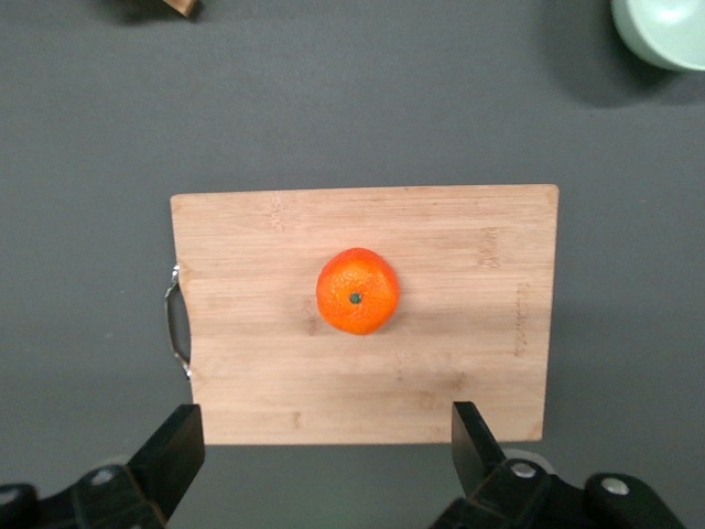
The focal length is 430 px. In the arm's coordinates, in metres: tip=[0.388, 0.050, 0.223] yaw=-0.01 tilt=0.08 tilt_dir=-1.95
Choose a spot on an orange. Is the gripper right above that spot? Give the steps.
Orange: at (357, 291)
Going straight down, the gripper lands at: (348, 315)
Offset right in the image ≈ 0.006 m
Offset up in the image ≈ 0.018 m
Image right, in the arm's axes = (cos(yaw), sin(yaw)) = (cos(-0.01), sin(-0.01)) = (1.000, -0.010)
Image up, in the arm's axes = (-sin(yaw), cos(yaw)) = (0.010, 1.000)
Move = offset right × image right + offset up × image up = 0.006 × (1.000, -0.010) + 0.018 × (0.010, 1.000) = (0.006, 0.018) m
Goal = tip + move = (0.388, 0.050) + (0.006, 0.018) = (0.394, 0.068) m
Distance to move = √(0.006² + 0.018²) = 0.019 m
Lined up (within 0.02 m)? 0.019 < 0.02, so yes
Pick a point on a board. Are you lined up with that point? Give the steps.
Board: at (264, 353)
Going straight down, the gripper lands at: (348, 315)
Offset right in the image ≈ -0.081 m
Offset up in the image ≈ -0.051 m
Image right, in the arm's axes = (cos(yaw), sin(yaw)) = (cos(-0.01), sin(-0.01)) = (1.000, -0.010)
Image up, in the arm's axes = (-sin(yaw), cos(yaw)) = (0.010, 1.000)
Move = offset right × image right + offset up × image up = -0.081 × (1.000, -0.010) + (-0.051) × (0.010, 1.000) = (-0.082, -0.050) m
Goal = tip + move = (0.388, 0.050) + (-0.082, -0.050) = (0.306, 0.000) m
Distance to move = √((-0.082)² + (-0.050)²) = 0.096 m
Lined up (within 0.02 m)? 0.096 ≥ 0.02, so no
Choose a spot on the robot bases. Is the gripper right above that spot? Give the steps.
Robot bases: at (163, 467)
Going straight down, the gripper lands at: (348, 315)
Offset right in the image ≈ -0.043 m
Offset up in the image ≈ 0.015 m, ignoring height (the point only appears below the landing spot because of the viewpoint)
Image right, in the arm's axes = (cos(yaw), sin(yaw)) = (cos(-0.01), sin(-0.01)) = (1.000, -0.010)
Image up, in the arm's axes = (-sin(yaw), cos(yaw)) = (0.010, 1.000)
Move = offset right × image right + offset up × image up = -0.043 × (1.000, -0.010) + 0.015 × (0.010, 1.000) = (-0.043, 0.015) m
Goal = tip + move = (0.388, 0.050) + (-0.043, 0.015) = (0.345, 0.065) m
Distance to move = √((-0.043)² + 0.015²) = 0.046 m
Lined up (within 0.02 m)? 0.046 ≥ 0.02, so no
